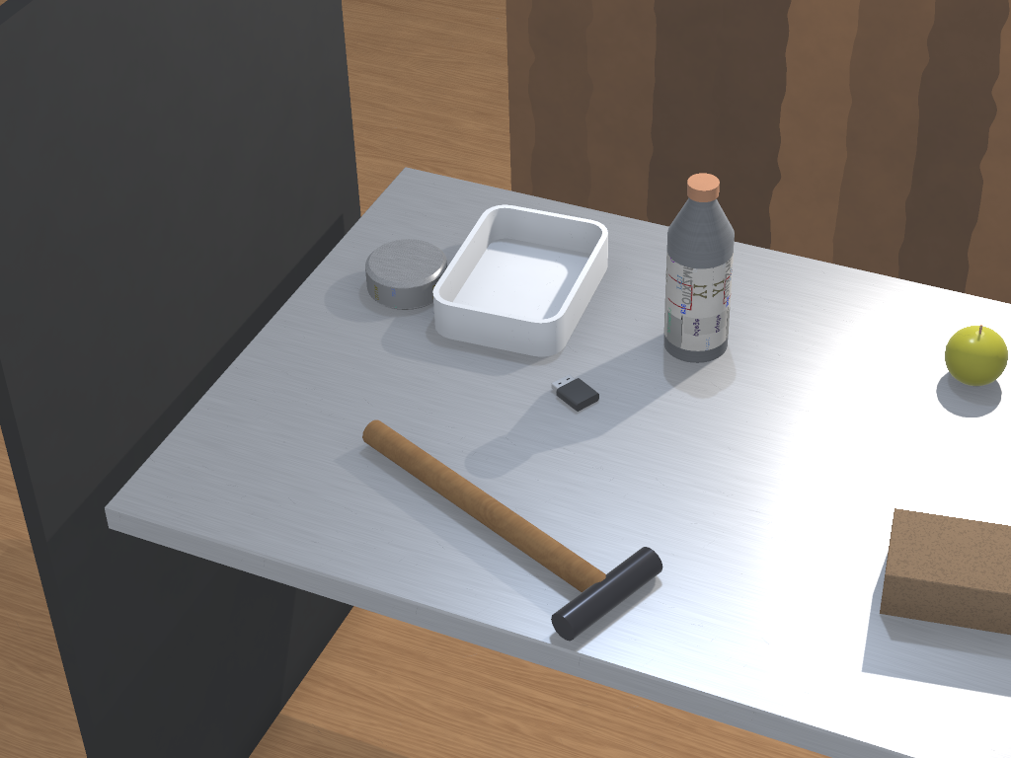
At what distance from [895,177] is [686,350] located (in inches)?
21.22

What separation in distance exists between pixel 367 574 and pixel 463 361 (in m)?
0.305

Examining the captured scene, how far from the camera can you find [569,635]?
5.080ft

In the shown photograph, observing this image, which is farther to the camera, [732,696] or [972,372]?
[972,372]

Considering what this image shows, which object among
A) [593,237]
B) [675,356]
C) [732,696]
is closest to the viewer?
[732,696]

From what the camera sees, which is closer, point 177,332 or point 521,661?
point 177,332

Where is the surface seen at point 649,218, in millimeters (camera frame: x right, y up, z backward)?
(187, 209, -2424)

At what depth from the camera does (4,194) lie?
156.4 cm

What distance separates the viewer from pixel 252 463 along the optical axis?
5.708 ft

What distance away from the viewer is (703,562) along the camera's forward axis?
1.624 meters

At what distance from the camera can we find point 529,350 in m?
1.851

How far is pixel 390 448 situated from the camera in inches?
67.69

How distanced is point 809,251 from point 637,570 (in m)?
0.875

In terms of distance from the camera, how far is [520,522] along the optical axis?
5.352 feet

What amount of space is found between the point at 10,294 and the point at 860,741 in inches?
31.71

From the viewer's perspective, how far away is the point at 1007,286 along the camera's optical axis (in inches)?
88.90

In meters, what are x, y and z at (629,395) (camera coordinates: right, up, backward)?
(0.120, -0.016, -1.802)
